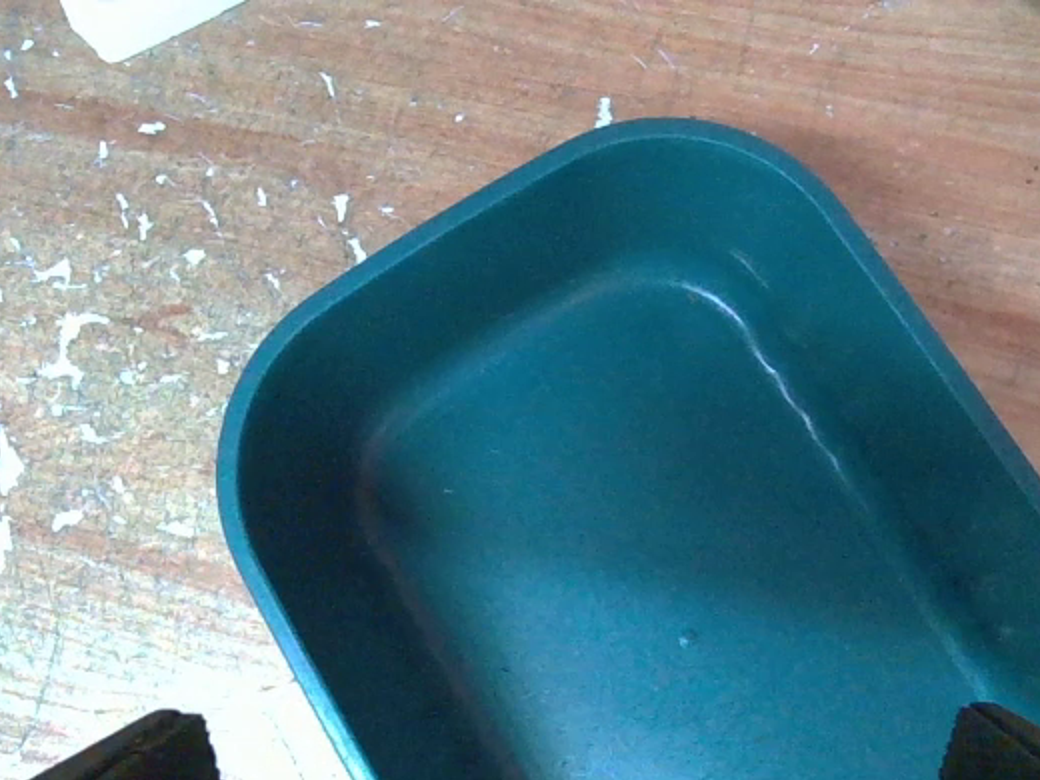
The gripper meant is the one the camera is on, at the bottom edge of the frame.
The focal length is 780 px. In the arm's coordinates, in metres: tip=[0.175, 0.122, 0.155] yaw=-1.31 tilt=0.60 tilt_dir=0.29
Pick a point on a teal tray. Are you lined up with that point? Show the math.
Teal tray: pixel (643, 541)
Going straight down, the gripper lands at: (596, 648)
Error right in the image: about 0.015 m
Error up in the image: about 0.031 m
Image right, in the arm's axes = (cos(yaw), sin(yaw)) = (cos(-1.31), sin(-1.31)) = (0.258, -0.966)
Image up, in the arm's axes = (-sin(yaw), cos(yaw)) = (0.966, 0.258)
Move = error right * image right + error up * image up = 0.015 * (0.258, -0.966) + 0.031 * (0.966, 0.258) = (0.034, -0.006) m
Target = tip + move = (0.175, 0.122) + (0.034, -0.006) = (0.209, 0.116) m
Distance to move = sqrt(0.034^2 + (-0.006)^2) = 0.035 m
Lined up (within 0.02 m)? 0.035 >= 0.02, so no
